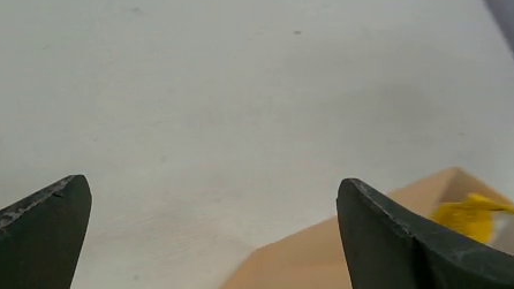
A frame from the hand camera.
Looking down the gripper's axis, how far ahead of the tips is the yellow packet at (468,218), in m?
Approx. 0.022 meters
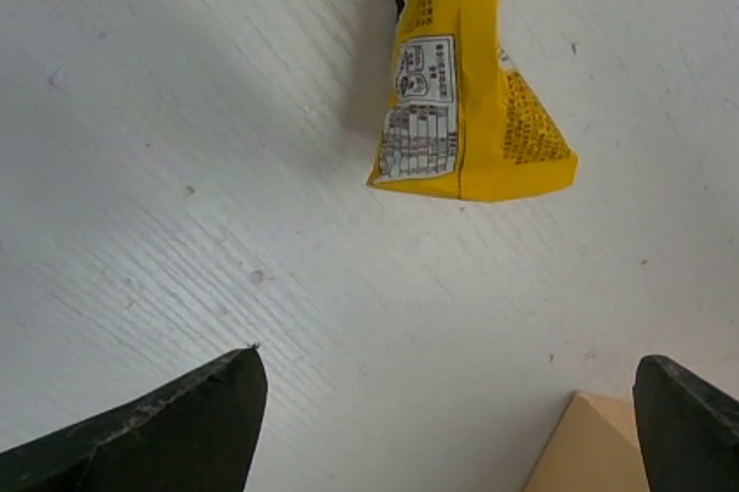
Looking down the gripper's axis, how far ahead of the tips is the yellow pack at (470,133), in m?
Approx. 0.070 meters
